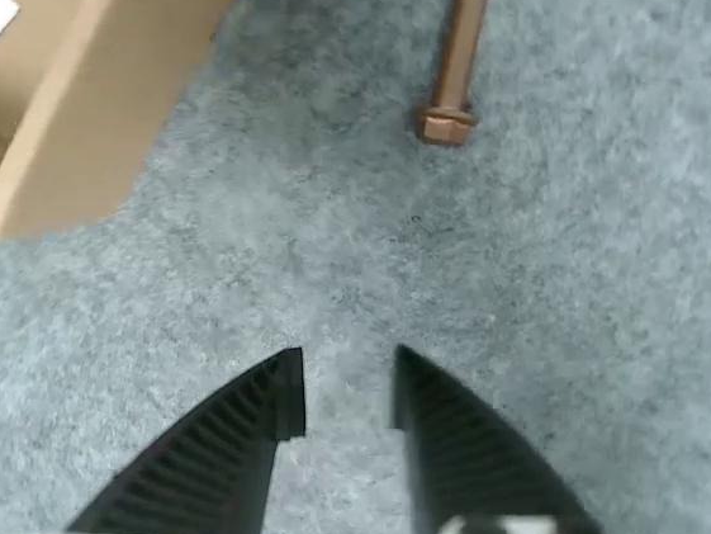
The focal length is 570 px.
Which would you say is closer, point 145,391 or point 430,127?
point 430,127

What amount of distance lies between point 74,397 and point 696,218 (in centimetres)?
23.2

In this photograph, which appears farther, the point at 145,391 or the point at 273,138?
the point at 145,391

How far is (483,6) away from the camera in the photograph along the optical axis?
0.174m

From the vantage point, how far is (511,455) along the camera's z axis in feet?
0.309

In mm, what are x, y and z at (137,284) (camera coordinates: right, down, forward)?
(-80, 7, 209)

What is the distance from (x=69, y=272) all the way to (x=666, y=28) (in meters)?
0.218

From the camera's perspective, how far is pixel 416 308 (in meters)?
0.203

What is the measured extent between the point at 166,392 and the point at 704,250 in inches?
7.71

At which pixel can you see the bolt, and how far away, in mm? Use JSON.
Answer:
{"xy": [458, 50], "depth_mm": 174}

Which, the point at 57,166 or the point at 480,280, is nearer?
the point at 57,166

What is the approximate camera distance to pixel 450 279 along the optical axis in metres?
0.200

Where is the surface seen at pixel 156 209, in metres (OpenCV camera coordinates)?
(-0.071, -0.020, 0.203)

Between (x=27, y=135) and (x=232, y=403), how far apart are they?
0.082 m

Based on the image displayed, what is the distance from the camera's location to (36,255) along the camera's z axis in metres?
0.210

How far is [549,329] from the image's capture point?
0.202 m

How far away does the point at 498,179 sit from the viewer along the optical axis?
0.631 feet

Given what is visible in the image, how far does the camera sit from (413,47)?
186mm
